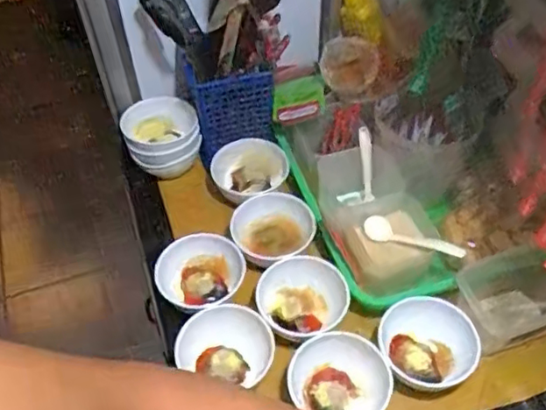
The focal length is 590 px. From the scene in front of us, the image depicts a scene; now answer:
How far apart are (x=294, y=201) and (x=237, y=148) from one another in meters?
0.11

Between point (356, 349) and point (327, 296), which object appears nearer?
point (356, 349)

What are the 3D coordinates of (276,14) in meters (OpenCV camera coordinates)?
(0.004, -0.227, 0.704)

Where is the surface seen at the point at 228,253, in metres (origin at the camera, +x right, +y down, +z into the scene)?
(-0.050, 0.054, 0.657)

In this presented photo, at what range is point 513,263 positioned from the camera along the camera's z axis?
639 mm

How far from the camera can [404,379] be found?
0.56 meters

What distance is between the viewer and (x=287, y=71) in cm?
79.5

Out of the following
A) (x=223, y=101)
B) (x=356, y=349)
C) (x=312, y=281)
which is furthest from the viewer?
(x=223, y=101)

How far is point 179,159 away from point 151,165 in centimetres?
3.6

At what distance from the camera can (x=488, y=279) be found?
644 mm

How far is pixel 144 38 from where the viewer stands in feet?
2.43

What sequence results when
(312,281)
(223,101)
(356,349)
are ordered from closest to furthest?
1. (356,349)
2. (312,281)
3. (223,101)

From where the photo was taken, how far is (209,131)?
0.74 m

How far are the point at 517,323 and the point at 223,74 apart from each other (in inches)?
16.58

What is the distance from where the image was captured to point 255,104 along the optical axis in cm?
71.8

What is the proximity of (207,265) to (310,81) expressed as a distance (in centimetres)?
26.9

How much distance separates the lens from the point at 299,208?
697 mm

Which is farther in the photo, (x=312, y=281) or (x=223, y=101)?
(x=223, y=101)

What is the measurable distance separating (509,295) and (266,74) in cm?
36.8

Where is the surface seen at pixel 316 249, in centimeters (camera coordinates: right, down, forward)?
(5.1, 5.2, 69.3)

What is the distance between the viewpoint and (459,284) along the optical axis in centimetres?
59.9

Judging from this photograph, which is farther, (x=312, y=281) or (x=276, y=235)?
(x=276, y=235)
